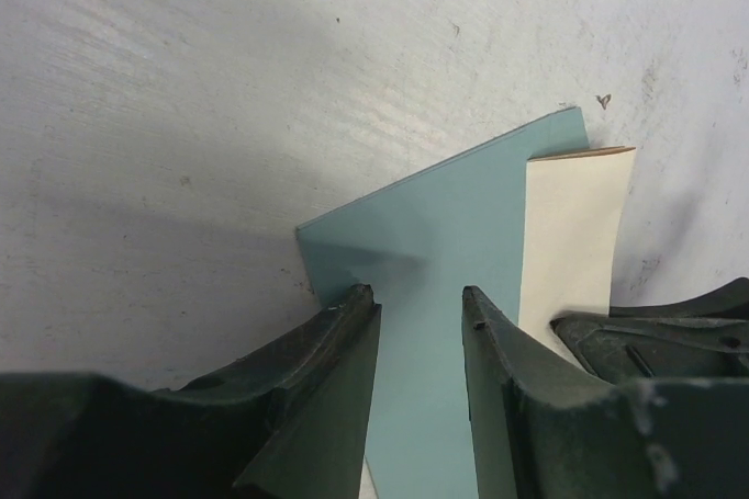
Along where the gripper points, the separation between its tips and the letter is 6 cm.
From the fingertips, the distance to the envelope comes to 3 cm.
